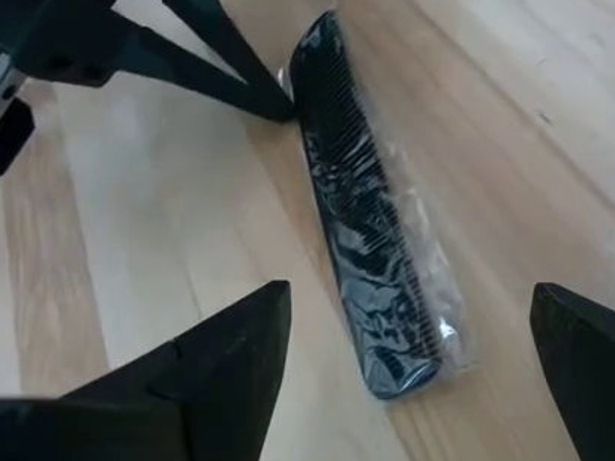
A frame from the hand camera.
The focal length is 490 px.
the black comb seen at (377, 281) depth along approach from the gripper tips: 2.9 centimetres
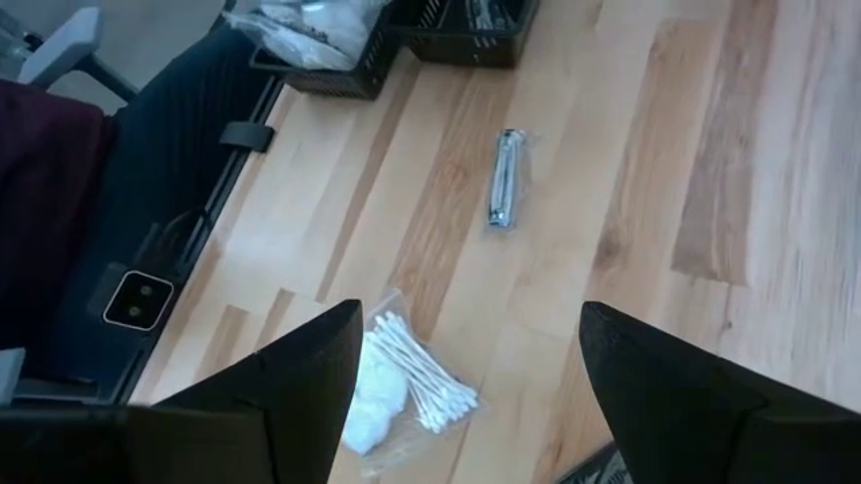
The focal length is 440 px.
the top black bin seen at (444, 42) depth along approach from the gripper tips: 26.6 centimetres
